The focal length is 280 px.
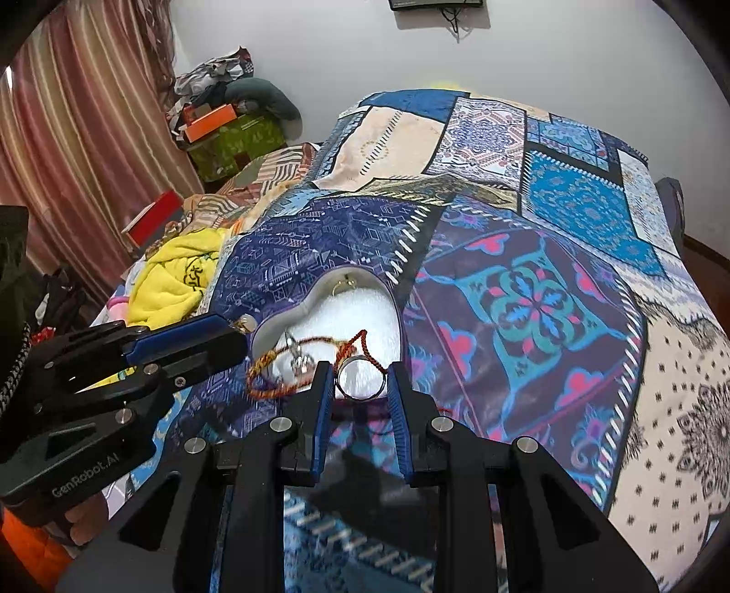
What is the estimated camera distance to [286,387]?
0.158m

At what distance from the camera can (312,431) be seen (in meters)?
0.076

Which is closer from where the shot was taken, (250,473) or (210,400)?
(250,473)

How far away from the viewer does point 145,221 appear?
34.53 inches

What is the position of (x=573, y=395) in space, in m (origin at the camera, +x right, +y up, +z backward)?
(0.138, -0.060, -0.133)

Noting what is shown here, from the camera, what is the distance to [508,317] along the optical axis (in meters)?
0.166

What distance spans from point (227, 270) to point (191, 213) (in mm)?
716

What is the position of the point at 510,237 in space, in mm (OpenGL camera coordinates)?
(126, 52, -202)

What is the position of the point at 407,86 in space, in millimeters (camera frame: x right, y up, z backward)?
(245, 1022, -1042)

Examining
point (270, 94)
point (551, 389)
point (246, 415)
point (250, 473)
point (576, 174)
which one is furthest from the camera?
point (270, 94)

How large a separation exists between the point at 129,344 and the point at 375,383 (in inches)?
5.25

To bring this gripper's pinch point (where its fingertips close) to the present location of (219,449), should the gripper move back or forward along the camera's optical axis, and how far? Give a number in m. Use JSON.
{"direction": "back", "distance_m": 0.061}

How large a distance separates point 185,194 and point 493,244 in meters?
1.830

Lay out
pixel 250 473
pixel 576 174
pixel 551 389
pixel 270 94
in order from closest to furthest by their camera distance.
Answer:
pixel 250 473, pixel 551 389, pixel 576 174, pixel 270 94

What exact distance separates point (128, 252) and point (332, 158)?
1.520 metres

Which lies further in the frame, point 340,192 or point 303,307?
point 340,192

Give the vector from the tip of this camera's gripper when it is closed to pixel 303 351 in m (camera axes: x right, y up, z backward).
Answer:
(-0.034, 0.005, -0.044)

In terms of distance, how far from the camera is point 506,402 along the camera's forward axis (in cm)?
14.7

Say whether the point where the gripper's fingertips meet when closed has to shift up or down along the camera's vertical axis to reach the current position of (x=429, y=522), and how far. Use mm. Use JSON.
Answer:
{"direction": "down", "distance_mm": 85}

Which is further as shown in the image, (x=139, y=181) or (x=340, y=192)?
(x=139, y=181)

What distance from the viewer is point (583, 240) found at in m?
0.264

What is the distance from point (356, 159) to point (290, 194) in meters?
0.169

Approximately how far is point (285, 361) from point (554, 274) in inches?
8.01

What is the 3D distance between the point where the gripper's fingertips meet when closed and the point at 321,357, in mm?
44

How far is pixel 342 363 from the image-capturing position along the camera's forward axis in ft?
0.526

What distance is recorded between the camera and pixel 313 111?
52.59 inches

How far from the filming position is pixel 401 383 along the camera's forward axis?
0.100 meters
